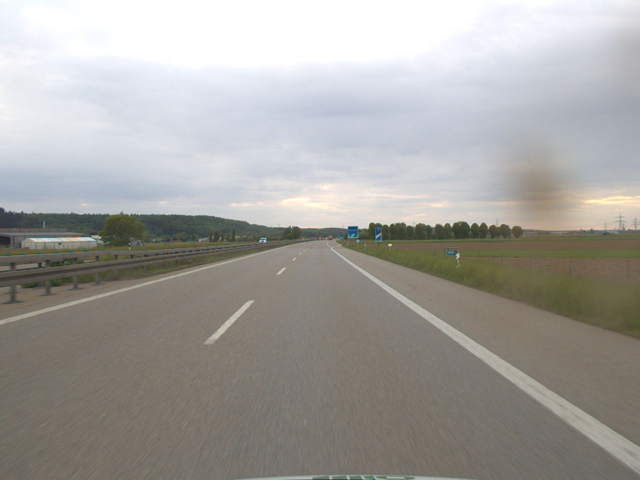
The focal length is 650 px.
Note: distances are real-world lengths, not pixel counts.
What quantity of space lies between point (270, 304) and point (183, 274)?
39.3 feet

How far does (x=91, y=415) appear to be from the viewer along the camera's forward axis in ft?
17.9

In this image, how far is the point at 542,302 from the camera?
608 inches

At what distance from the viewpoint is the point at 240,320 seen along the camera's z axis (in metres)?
11.7

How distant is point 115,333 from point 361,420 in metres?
5.90

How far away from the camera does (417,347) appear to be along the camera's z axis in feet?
29.5

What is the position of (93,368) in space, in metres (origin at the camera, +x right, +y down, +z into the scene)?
(-2.58, 1.39, 7.40)

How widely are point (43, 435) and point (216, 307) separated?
29.3 ft

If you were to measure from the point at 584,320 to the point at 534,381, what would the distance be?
20.0ft

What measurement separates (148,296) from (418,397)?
37.2 feet

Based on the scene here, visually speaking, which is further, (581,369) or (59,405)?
(581,369)

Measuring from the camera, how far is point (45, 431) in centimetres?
500

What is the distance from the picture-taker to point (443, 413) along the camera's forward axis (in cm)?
561

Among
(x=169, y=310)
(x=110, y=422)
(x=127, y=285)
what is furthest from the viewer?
(x=127, y=285)

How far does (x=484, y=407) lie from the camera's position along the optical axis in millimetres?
5849

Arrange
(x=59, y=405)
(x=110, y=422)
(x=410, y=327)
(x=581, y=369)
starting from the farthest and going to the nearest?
(x=410, y=327)
(x=581, y=369)
(x=59, y=405)
(x=110, y=422)

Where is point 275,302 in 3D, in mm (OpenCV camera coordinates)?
(-1053, 1392, 15175)

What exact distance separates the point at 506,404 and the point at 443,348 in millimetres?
3032

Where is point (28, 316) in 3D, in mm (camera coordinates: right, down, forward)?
(-5356, 1344, 11941)

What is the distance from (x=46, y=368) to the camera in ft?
24.3

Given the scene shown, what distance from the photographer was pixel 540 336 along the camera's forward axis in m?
10.1

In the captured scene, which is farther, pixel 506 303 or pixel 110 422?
pixel 506 303

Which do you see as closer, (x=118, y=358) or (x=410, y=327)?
(x=118, y=358)
